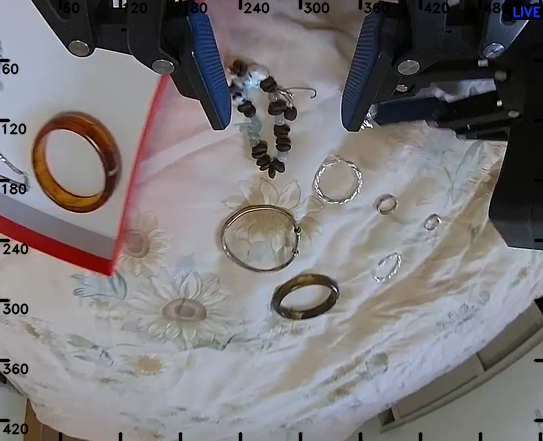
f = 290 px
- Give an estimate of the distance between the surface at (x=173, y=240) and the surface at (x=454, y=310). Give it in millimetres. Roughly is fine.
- 450 millimeters
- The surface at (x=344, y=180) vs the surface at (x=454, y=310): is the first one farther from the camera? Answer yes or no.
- no
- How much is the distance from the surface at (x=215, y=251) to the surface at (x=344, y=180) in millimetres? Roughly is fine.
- 127 millimeters
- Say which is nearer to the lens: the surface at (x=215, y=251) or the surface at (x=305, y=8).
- the surface at (x=305, y=8)
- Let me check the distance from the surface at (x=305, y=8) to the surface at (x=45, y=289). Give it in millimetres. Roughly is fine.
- 369 millimeters
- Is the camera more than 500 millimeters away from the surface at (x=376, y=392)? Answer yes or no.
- yes
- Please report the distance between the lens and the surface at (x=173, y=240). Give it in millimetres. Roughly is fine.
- 243 millimeters
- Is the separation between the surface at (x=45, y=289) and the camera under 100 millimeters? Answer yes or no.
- no
